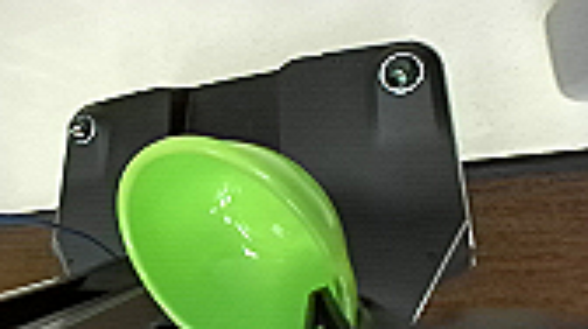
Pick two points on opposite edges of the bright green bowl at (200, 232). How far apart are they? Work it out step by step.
Physical size ≈ 10.4 cm
Opposite edges: (124, 232), (341, 232)
Size in pixels = 341 - 124 = 217 px
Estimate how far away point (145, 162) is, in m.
0.147
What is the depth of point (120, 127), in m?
0.554
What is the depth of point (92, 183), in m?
0.551
